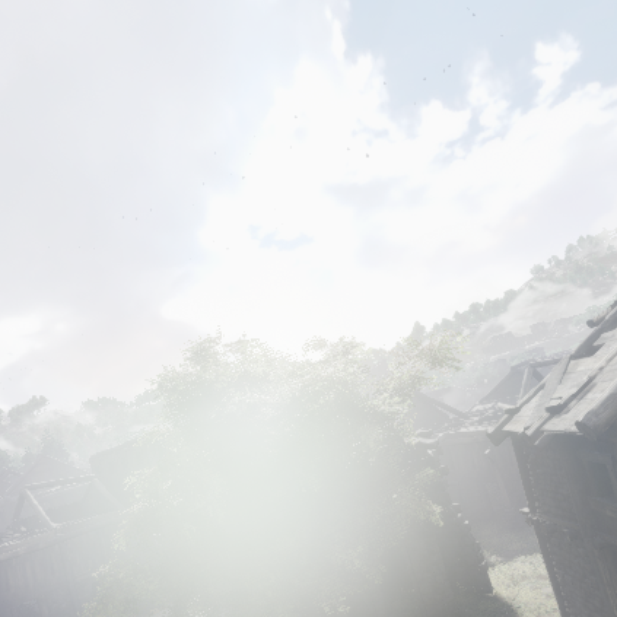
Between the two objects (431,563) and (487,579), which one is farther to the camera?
(487,579)

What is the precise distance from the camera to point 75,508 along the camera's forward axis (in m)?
33.6

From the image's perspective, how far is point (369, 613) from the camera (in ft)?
58.0

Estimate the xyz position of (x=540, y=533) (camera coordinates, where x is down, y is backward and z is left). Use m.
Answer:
(7.14, -14.42, -7.18)

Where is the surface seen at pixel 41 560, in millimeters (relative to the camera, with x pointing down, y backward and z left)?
(14812, -24188, 15624)

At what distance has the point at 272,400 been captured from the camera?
10188mm

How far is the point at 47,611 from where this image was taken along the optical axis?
23158 mm

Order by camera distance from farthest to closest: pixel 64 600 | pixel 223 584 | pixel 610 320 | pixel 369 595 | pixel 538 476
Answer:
pixel 64 600
pixel 369 595
pixel 610 320
pixel 538 476
pixel 223 584

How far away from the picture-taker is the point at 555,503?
1354cm

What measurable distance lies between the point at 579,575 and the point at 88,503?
3231cm

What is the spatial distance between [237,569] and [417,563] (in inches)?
341

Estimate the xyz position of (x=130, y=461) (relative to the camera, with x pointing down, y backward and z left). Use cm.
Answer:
(1205, -3375, 1387)

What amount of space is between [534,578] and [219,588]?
16839 millimetres

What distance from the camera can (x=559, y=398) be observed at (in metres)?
13.4

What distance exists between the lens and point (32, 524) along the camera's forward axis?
3104 centimetres

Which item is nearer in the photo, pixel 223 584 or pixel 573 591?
pixel 223 584

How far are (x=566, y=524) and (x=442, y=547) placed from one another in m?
8.05

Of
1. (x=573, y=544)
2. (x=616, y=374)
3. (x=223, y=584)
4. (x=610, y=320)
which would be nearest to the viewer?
(x=223, y=584)

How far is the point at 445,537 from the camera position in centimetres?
1951

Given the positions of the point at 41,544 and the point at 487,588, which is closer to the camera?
the point at 487,588

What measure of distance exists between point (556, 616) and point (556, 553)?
13.4ft

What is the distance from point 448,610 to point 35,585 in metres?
22.4

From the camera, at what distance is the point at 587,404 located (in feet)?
38.9
